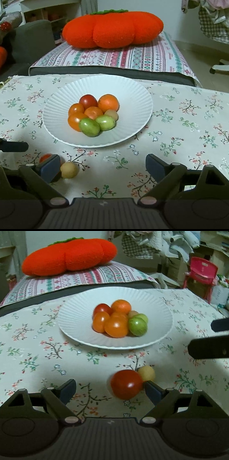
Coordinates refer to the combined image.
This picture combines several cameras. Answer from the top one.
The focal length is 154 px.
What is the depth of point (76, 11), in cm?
154.9
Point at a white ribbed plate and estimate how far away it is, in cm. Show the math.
Location: (131, 102)
Edges: (42, 117), (153, 105)
Apparent span = sqrt((153 - 42)^2 + (117 - 105)^2) = 112 px
Actual span ≈ 20.3 cm
Distance = focal length * actual span / apparent span = 154 * 20.3 / 112 = 27.9 cm
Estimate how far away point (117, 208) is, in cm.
5.2
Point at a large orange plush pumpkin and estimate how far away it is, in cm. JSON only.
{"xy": [112, 28], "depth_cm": 37.3}
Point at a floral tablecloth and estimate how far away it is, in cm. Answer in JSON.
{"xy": [197, 124], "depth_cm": 27.5}
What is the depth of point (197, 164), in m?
0.213
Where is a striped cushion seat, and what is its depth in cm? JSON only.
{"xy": [125, 56], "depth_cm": 41.6}
